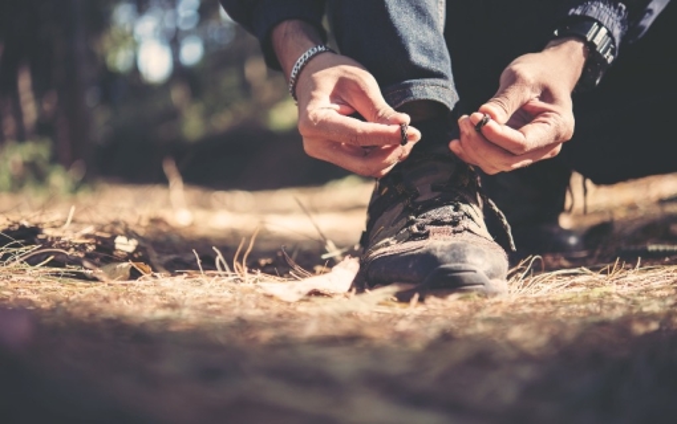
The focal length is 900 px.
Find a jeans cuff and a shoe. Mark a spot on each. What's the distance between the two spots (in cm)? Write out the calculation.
Jeans cuff: pixel (421, 93), depth ~ 75.7 cm
Shoe: pixel (430, 229), depth ~ 71.6 cm
Difference across the image ~ 11.4 cm
Depth difference = 75.7 - 71.6 = 4.1 cm
Total distance = sqrt(difference across the image**2 + depth difference**2) = sqrt(11.4**2 + 4.1**2) = 12.1 cm
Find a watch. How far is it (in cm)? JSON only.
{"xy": [595, 49], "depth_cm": 77.4}
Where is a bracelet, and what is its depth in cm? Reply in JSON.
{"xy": [303, 64], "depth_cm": 76.7}
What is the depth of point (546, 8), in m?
0.862
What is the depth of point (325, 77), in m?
0.731
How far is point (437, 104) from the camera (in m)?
0.767
